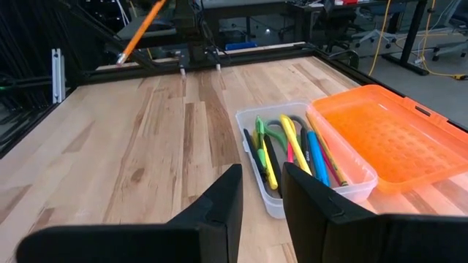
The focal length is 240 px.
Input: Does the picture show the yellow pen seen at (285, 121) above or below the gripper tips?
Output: Above
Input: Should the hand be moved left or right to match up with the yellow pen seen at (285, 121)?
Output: Right
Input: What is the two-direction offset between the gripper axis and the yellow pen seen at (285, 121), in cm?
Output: Right: 6.5 cm, down: 6.1 cm
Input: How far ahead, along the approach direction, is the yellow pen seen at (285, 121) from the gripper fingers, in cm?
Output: Around 26.5 cm
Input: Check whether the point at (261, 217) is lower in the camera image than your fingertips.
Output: Yes
